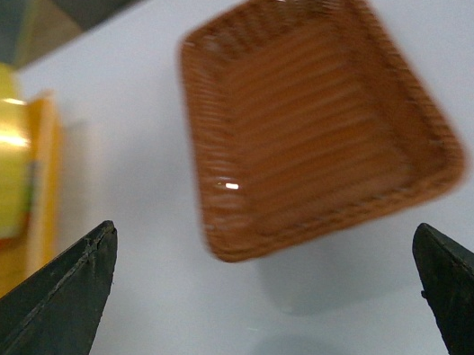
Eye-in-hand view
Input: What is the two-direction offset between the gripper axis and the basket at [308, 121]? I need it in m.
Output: Move the gripper 0.076 metres right and 0.110 metres down.
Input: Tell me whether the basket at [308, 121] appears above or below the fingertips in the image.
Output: In the image, the basket at [308, 121] is above the fingertips.
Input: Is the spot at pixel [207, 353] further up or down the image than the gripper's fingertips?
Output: The spot at pixel [207, 353] is further down in the image.
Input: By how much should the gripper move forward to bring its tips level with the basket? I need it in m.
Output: That'd be 0.307 metres.
